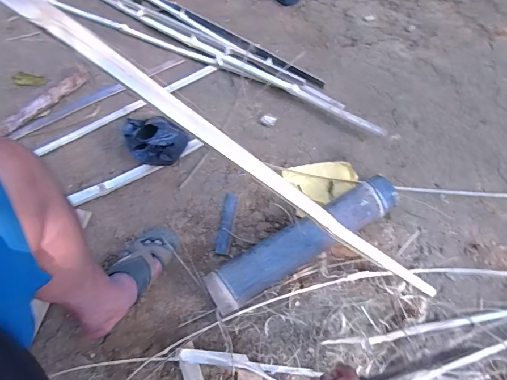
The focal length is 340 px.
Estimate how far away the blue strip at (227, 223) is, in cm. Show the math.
Edge pixels: (231, 192), (219, 255)
True span ≈ 16.0 cm
Span in pixels = √((231 - 219)² + (255 - 192)²) = 64 px
Distance = focal length × true span / span in pixels = 340 × 16.0 / 64 = 85.0 cm
